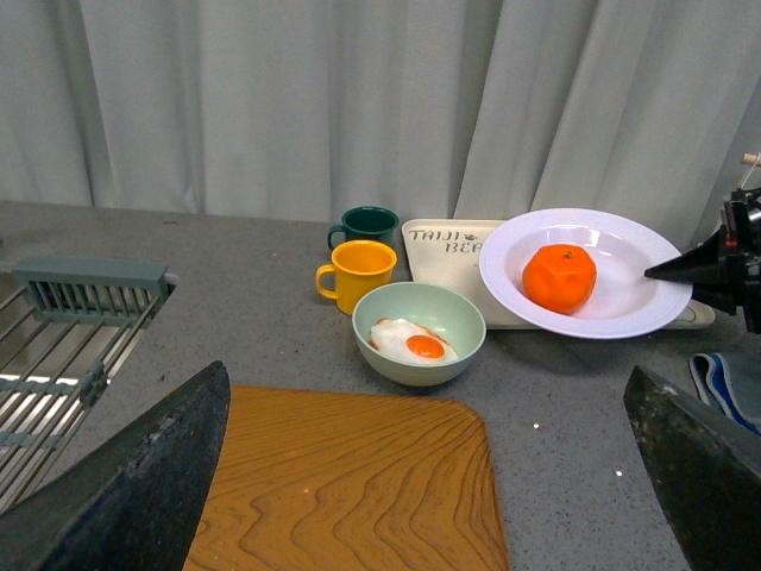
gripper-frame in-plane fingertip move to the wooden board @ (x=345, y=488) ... left 3.7 cm; down 25.1 cm
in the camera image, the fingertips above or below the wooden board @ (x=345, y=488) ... above
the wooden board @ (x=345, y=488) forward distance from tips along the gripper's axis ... 16.5 cm
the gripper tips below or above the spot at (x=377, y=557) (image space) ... above
